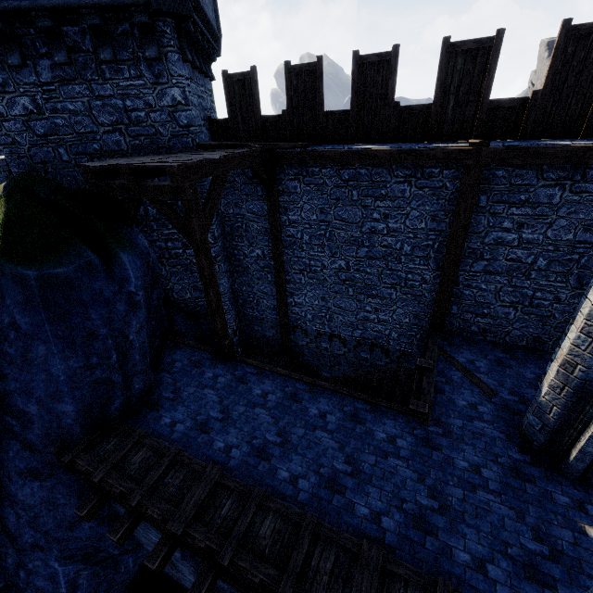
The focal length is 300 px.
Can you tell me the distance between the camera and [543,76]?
212ft

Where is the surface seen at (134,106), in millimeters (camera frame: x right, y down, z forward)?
(-4009, -4721, 7352)

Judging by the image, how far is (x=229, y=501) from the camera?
5215 millimetres

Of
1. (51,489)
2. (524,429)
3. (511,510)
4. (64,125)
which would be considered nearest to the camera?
(511,510)

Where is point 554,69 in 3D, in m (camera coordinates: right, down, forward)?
(5.23, -4.61, 6.01)

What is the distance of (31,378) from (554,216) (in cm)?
1171

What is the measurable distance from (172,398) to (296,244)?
5.65 metres

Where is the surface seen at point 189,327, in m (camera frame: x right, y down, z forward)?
(-3.71, 1.08, 10.28)

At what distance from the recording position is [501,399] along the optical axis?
265 inches

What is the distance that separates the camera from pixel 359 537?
468 cm

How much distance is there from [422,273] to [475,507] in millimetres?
5338

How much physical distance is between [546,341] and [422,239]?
4.19 meters

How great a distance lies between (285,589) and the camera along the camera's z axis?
13.6 ft

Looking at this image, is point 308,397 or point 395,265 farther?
point 395,265

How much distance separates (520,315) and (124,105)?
11.3 metres

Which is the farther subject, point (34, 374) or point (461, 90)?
point (461, 90)

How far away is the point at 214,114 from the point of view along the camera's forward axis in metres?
11.1

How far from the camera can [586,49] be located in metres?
5.75

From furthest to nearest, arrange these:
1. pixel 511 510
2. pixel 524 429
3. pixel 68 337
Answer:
pixel 68 337
pixel 524 429
pixel 511 510

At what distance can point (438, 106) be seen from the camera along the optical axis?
7070 millimetres

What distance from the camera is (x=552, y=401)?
5.15 metres

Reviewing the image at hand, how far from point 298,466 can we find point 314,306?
222 inches

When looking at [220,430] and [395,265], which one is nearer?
[220,430]
